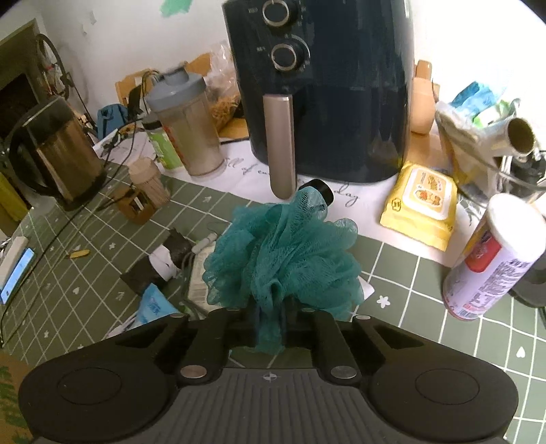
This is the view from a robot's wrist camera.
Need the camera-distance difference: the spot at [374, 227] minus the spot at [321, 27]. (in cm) Along the optical axis, the spot at [374, 227] is offset behind the spot at [321, 27] by 10.9 centimetres.
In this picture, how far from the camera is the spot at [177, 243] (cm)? The spot at [177, 243] has a depth from the camera of 29.6 centimetres.
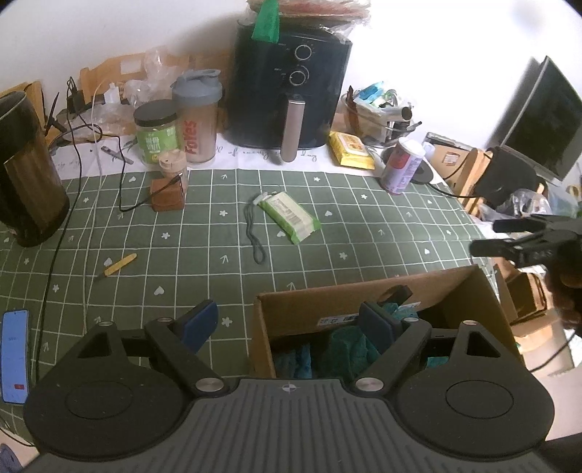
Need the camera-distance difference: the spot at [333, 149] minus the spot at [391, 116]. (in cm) Along the optical axis, the spot at [333, 149] is offset behind the spot at [391, 116] by 10.9 centimetres.
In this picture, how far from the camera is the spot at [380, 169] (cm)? The spot at [380, 169] has a depth from the camera of 64.3 centimetres.
